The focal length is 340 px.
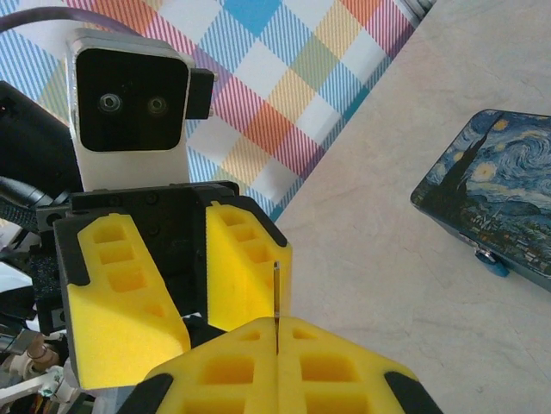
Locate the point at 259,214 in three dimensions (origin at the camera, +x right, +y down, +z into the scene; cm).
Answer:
(-0.5, 0.3, 15.6)

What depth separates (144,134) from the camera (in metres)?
0.149

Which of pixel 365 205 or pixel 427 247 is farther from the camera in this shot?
pixel 365 205

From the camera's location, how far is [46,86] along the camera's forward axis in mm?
610

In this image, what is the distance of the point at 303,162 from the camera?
0.817 metres

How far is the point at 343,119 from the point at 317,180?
0.195m

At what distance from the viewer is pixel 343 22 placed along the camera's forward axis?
0.738 metres

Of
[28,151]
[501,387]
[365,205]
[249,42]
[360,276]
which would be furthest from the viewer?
[249,42]

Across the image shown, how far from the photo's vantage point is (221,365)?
7.1cm

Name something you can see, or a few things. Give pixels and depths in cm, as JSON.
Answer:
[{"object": "padlock", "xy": [492, 262], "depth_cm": 32.7}]

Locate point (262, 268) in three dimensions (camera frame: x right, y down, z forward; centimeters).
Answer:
(-0.3, 2.2, 12.5)

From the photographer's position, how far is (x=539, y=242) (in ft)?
0.846

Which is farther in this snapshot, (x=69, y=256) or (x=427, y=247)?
(x=427, y=247)

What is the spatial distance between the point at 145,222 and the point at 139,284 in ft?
0.177

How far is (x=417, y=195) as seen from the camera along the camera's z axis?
377 mm

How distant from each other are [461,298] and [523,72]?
12.38 inches

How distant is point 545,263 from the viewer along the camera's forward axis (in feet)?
0.813

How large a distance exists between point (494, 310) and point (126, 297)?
35.4 cm
